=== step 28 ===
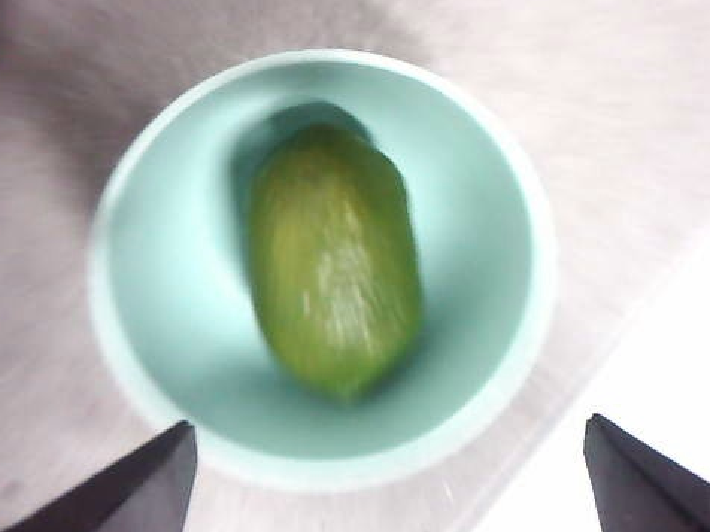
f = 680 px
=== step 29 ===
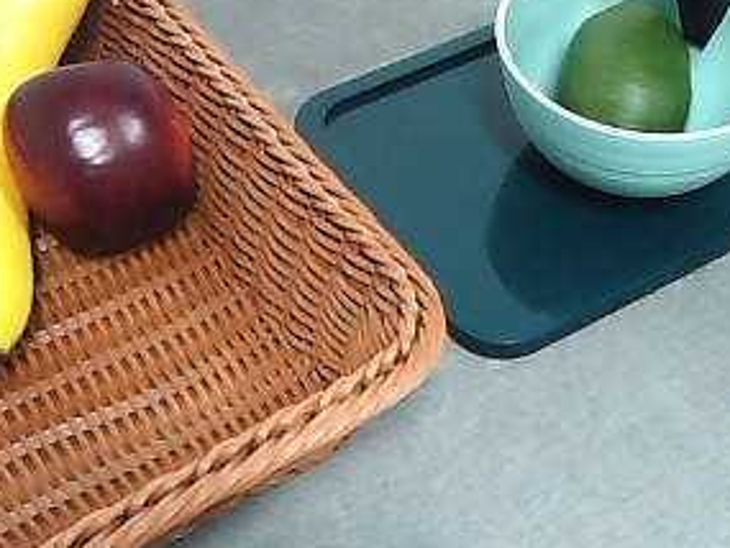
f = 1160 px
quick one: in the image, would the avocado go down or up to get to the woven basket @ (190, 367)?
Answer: down
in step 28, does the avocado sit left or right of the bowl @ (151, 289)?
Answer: right
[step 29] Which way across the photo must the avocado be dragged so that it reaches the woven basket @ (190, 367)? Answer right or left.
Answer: left
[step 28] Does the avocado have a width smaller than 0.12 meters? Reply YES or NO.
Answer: YES
